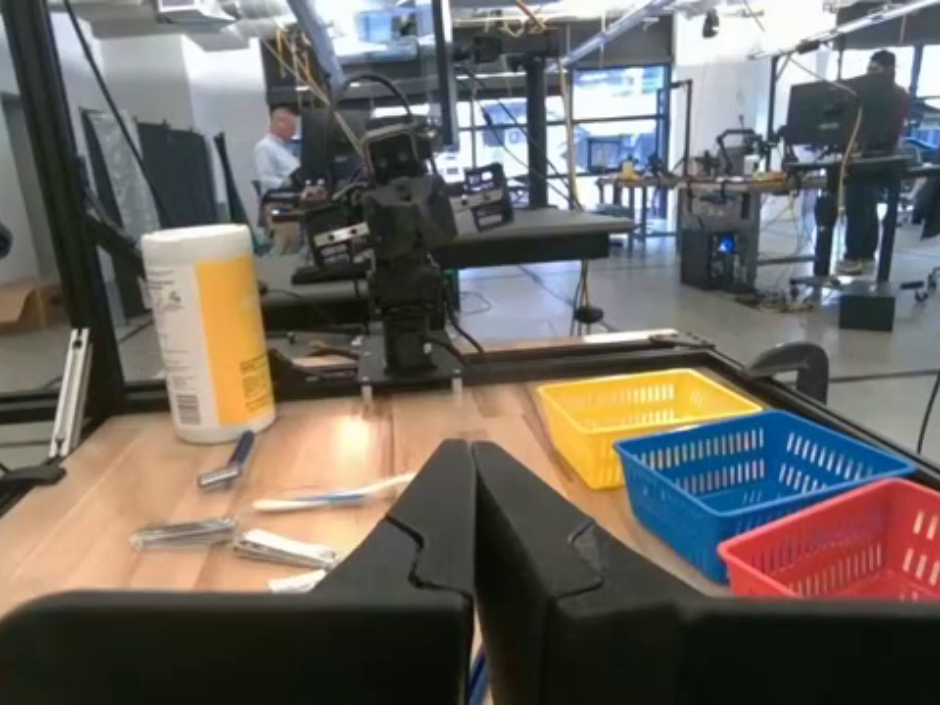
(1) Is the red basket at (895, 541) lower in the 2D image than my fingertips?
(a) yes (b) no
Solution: (a) yes
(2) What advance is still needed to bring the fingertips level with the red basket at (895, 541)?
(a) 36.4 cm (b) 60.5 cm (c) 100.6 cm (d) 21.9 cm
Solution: (d) 21.9 cm
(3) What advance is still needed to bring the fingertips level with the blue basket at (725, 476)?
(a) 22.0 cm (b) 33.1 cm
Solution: (b) 33.1 cm
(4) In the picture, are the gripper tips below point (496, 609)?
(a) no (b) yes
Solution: (a) no
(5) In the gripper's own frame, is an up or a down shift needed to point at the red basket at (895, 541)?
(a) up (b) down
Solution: (b) down
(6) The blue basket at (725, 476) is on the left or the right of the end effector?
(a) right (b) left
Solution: (a) right
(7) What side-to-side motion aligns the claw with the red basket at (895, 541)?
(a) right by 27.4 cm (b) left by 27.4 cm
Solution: (a) right by 27.4 cm
